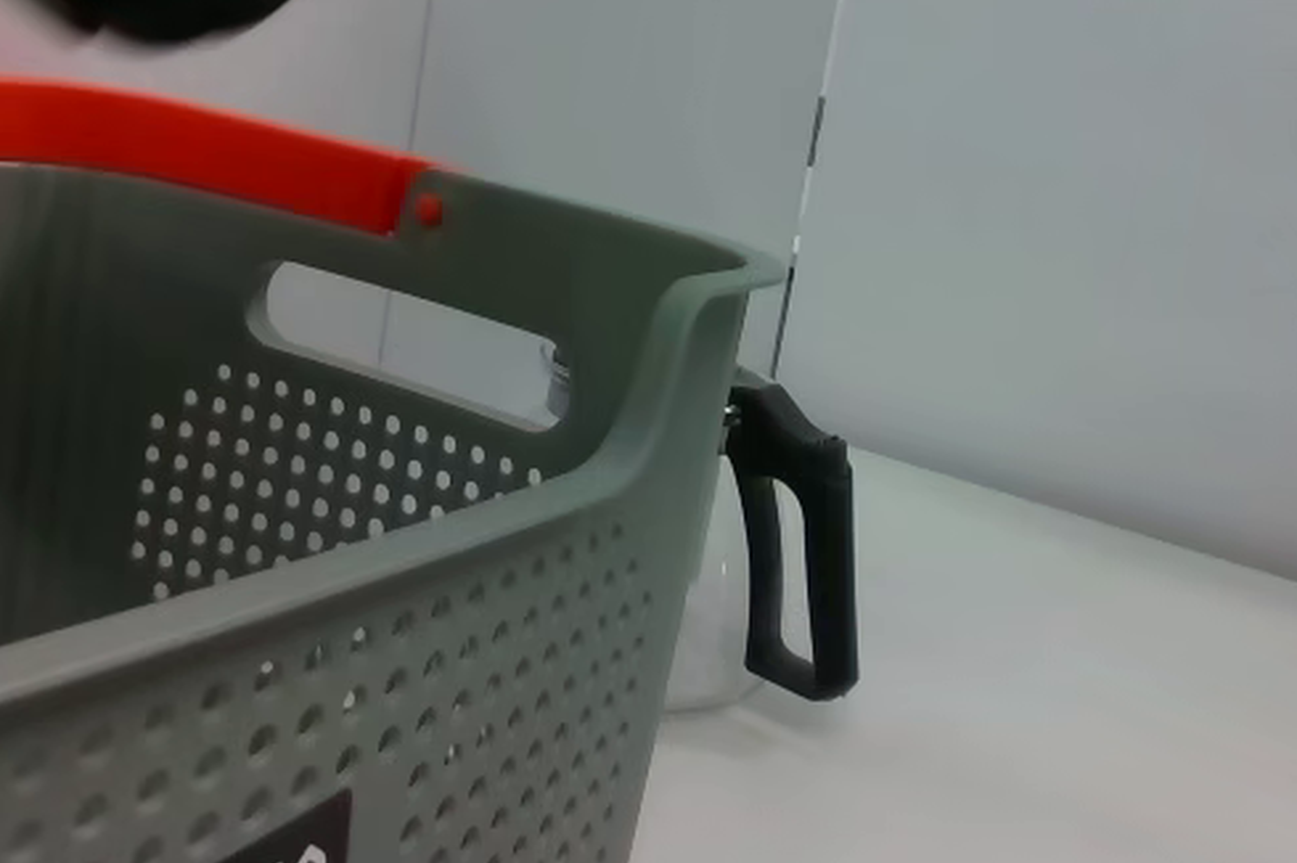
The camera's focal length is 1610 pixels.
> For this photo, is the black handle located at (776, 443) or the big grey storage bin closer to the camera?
big grey storage bin
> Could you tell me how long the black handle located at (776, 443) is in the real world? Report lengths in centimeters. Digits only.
10.8
